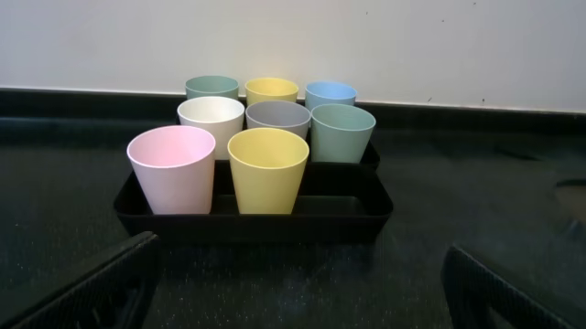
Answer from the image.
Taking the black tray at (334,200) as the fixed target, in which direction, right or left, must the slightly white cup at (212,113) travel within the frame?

right

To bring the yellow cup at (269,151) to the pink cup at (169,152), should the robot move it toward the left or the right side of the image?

left

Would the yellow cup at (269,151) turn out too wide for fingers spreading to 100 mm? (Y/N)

N.

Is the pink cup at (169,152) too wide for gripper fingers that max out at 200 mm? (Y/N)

N.

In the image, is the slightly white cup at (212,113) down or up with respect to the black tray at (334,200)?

up

